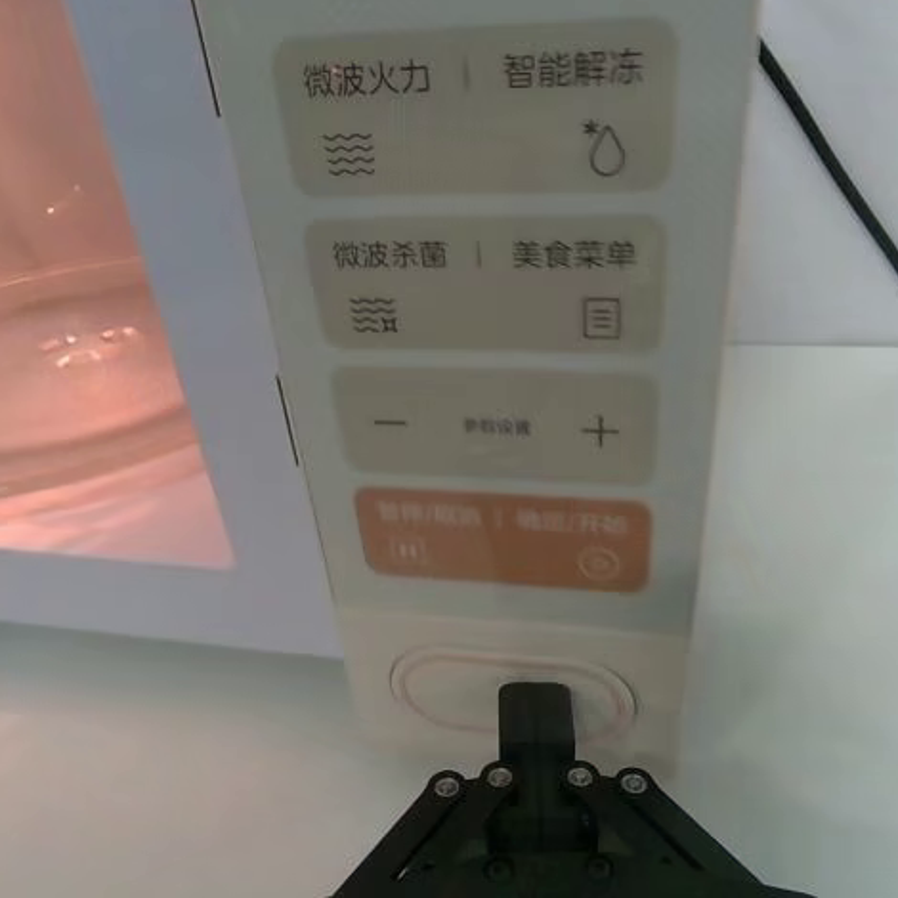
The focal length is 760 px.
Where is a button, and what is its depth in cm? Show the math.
Position in the image: (409, 421)
Edge pixels: (339, 419), (654, 430)
Size in pixels = sqrt((654 - 339)^2 + (430 - 419)^2) = 315 px
Real size ≈ 5.8 cm
Depth = focal length * real size / size in pixels = 760 * 5.8 / 315 = 14.0 cm
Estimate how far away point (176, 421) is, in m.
0.27
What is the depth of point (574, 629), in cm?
16.1
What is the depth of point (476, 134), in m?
0.11
